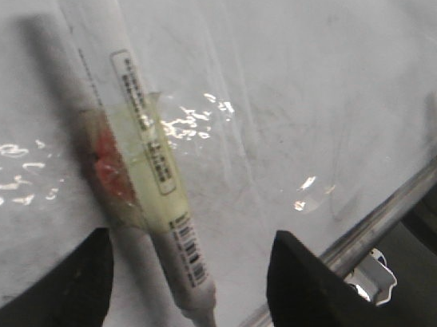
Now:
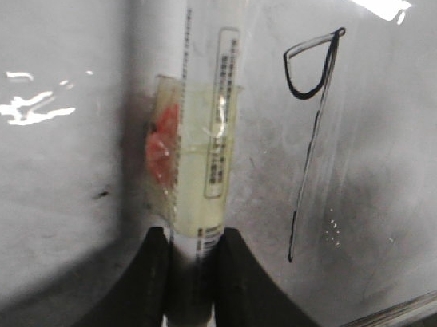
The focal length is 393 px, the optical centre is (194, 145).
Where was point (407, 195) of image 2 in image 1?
[331, 99]
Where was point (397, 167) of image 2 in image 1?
[306, 77]
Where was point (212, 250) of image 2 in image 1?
on the gripper
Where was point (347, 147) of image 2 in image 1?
[240, 75]
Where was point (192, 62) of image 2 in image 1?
moved
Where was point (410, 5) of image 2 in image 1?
out of view
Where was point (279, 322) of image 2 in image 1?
on the gripper
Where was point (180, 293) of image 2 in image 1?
moved
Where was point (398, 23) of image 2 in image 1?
out of view
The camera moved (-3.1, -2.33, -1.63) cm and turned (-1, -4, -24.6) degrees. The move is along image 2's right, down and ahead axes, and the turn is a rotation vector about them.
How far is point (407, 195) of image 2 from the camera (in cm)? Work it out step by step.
In image 1: (331, 99)
Lens distortion: small
With the camera's turn undone = (331, 99) rotated by (1, 4, 24.6) degrees = (370, 160)
Shift in x = 370 - 407 = -37 px
Pixels from centre = 370 - 194 = 176 px
Depth = (focal length * move right - pixels from centre * move ahead) / shift = (393 * (-3.1) - 176 * (-1.63)) / (-37) = (-1218.3 - (-286.88)) / (-37) = -931.42 / (-37) = 25.2 cm
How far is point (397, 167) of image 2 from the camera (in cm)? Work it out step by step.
In image 1: (306, 77)
Lens distortion: small
With the camera's turn undone = (306, 77) rotated by (1, 4, 24.6) degrees = (356, 129)
Shift in x = 356 - 397 = -41 px
Pixels from centre = 356 - 194 = 162 px
Depth = (focal length * move right - pixels from centre * move ahead) / shift = (393 * (-3.1) - 162 * (-1.63)) / (-41) = (-1218.3 - (-264.06)) / (-41) = -954.24 / (-41) = 23.3 cm
